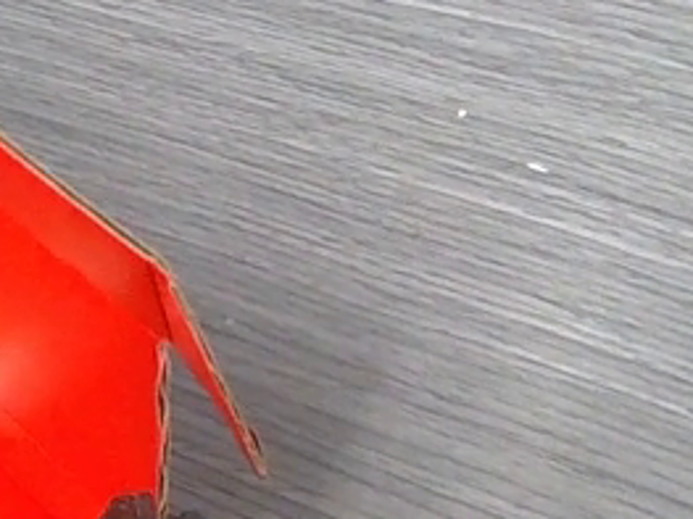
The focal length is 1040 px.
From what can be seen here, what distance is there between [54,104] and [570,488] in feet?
0.507

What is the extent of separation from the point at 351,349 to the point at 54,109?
101 mm

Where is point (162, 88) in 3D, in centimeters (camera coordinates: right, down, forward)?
(-4.6, -4.2, 25.9)

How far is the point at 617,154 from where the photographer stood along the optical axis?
23.7cm

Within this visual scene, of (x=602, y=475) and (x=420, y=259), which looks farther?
(x=420, y=259)

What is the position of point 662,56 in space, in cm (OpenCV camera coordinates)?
(6.7, -4.3, 24.5)

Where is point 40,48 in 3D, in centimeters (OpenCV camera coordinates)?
(-7.9, -5.5, 26.8)

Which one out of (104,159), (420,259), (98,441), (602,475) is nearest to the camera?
(98,441)

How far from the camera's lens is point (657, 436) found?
0.211 m

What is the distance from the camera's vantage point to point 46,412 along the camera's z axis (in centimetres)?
18.6

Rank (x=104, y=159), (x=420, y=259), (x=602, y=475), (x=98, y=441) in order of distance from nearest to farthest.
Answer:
(x=98, y=441) → (x=602, y=475) → (x=420, y=259) → (x=104, y=159)

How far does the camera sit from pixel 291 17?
26.2 centimetres

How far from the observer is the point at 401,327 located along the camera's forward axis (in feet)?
0.741

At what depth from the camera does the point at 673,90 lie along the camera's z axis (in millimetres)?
242

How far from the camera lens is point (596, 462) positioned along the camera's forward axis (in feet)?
0.689

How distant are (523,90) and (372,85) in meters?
0.033

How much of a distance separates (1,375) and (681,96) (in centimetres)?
15.5

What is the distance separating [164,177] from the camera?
248 millimetres

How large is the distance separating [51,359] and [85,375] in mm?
10

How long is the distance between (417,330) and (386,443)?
1.01 inches

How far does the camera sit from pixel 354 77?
0.253m

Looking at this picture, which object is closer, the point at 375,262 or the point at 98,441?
the point at 98,441
